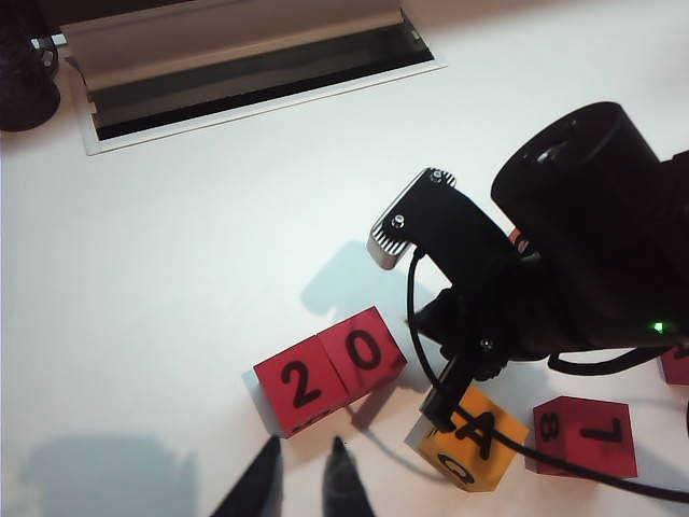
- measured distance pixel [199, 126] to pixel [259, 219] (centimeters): 12.6
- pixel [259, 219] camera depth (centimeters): 45.9
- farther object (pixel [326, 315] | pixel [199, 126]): pixel [199, 126]
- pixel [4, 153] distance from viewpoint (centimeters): 46.6
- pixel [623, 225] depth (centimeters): 18.8
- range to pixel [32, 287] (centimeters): 41.1
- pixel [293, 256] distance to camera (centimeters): 44.5
